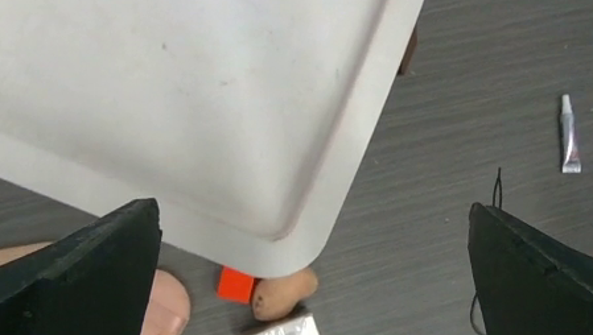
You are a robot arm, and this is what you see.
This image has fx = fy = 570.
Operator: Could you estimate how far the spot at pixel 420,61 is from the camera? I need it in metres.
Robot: 0.507 m
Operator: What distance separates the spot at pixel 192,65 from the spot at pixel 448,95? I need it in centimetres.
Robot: 31.7 cm
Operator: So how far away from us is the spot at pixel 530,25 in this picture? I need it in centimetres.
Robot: 52.2 cm
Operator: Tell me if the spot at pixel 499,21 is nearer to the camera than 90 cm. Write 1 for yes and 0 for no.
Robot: 1
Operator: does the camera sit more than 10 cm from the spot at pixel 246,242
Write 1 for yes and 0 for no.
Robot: 1
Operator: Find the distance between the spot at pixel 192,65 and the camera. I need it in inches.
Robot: 9.6 in
